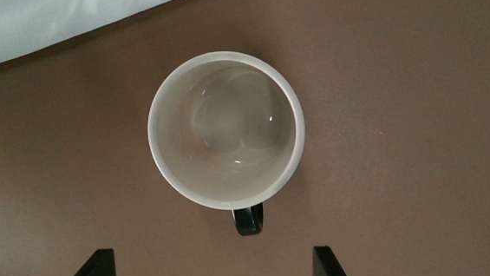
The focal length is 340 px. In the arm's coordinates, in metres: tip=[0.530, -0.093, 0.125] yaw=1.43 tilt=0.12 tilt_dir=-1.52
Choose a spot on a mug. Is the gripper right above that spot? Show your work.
Mug: pixel (226, 120)
Where the gripper would land: (231, 206)
Gap right in the picture ≈ -0.012 m
Gap up in the picture ≈ 0.050 m
Picture right, in the arm's axes = (cos(yaw), sin(yaw)) = (cos(1.43), sin(1.43)) = (0.140, 0.990)
Picture up, in the arm's axes = (-sin(yaw), cos(yaw)) = (-0.990, 0.140)
Move = gap right × picture right + gap up × picture up = -0.012 × (0.140, 0.990) + 0.050 × (-0.990, 0.140) = (-0.051, -0.005) m
New position = tip + move = (0.530, -0.093) + (-0.051, -0.005) = (0.479, -0.098) m
Distance to move = √((-0.051)² + (-0.005)²) = 0.051 m
Lined up (within 0.02 m)? 0.051 ≥ 0.02, so no
